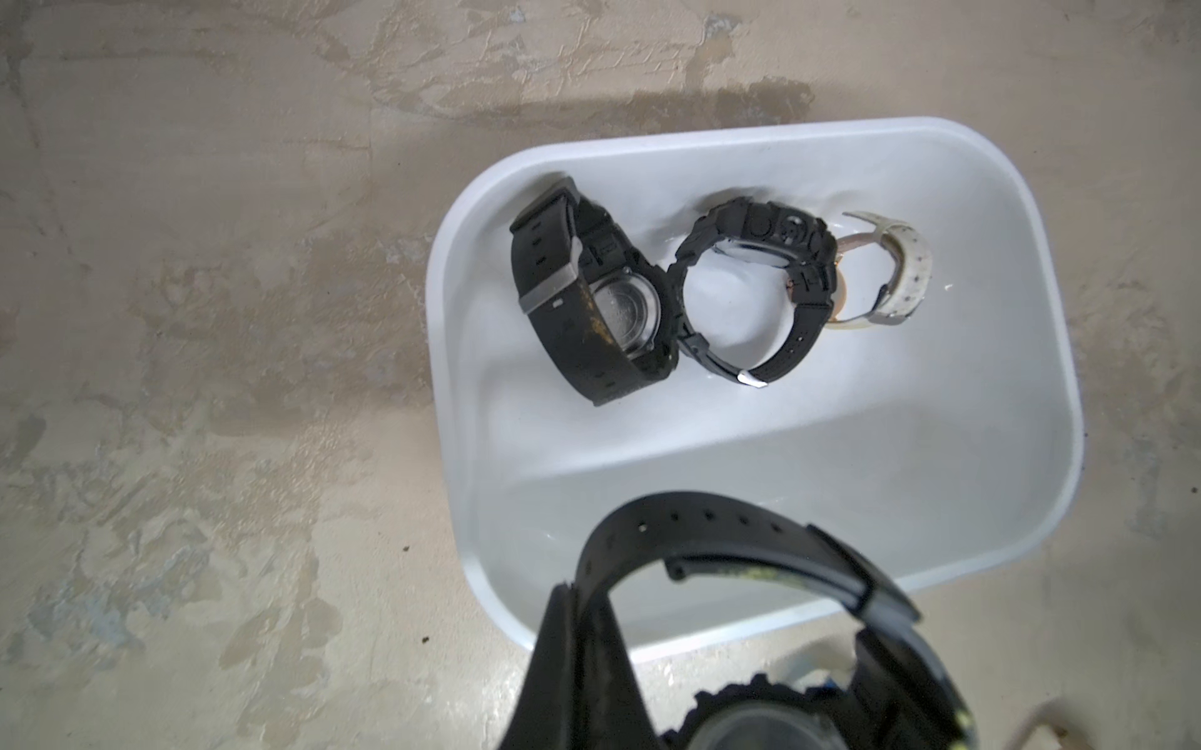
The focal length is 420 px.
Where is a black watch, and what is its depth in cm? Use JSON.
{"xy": [777, 235], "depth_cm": 17.0}
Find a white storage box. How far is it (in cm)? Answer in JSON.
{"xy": [915, 441], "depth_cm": 22.0}
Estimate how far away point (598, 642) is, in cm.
7.4
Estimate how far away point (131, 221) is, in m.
0.18
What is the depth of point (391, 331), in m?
0.19
